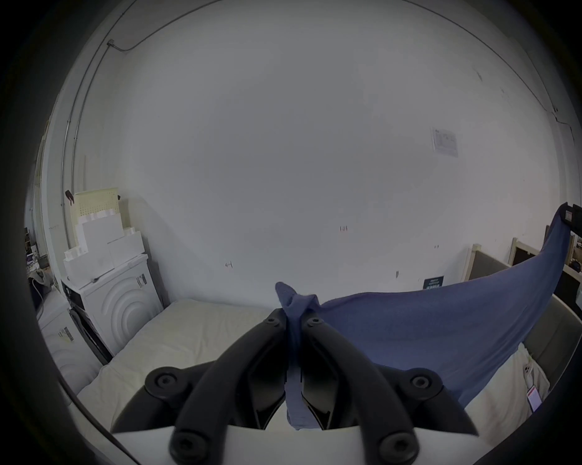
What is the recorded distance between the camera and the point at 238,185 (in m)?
0.86

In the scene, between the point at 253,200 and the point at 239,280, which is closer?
the point at 253,200

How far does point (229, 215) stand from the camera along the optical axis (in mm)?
907

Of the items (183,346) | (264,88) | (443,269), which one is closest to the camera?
(183,346)

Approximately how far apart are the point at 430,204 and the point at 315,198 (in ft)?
2.16

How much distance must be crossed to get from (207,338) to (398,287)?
42.90 inches

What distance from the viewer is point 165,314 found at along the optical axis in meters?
0.82

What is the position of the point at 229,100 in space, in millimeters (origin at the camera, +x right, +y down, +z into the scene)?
(-340, -723, 755)

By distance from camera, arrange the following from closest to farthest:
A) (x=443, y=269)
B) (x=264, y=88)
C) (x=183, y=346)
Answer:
1. (x=183, y=346)
2. (x=264, y=88)
3. (x=443, y=269)

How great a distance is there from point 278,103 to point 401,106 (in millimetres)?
663

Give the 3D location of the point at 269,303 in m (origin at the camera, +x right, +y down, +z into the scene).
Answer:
(-0.130, 0.428, 1.002)

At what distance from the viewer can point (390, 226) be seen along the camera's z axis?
830 millimetres

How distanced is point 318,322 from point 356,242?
84.7cm

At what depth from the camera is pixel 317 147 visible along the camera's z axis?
0.78m

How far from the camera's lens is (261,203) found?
2.867 feet

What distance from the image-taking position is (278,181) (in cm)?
84.0

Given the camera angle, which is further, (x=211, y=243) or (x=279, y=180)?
(x=211, y=243)

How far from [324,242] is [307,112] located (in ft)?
2.20

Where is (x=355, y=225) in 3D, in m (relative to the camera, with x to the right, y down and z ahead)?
(0.325, -0.038, 0.849)

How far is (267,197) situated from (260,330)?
2.700 ft

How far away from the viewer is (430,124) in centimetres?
65.8

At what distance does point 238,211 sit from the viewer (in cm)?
89.6

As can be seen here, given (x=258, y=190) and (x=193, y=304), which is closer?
(x=258, y=190)
